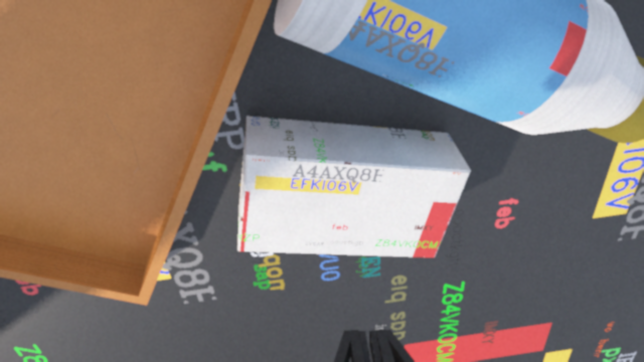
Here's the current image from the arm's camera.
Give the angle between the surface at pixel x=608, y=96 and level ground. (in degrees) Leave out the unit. 24
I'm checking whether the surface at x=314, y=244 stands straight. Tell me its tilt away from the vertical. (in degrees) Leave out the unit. 90
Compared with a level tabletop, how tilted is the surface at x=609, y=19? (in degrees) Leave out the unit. 59
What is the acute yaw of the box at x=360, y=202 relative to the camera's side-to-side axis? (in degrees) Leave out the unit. 9
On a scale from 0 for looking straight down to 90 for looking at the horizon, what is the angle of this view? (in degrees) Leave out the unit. 38
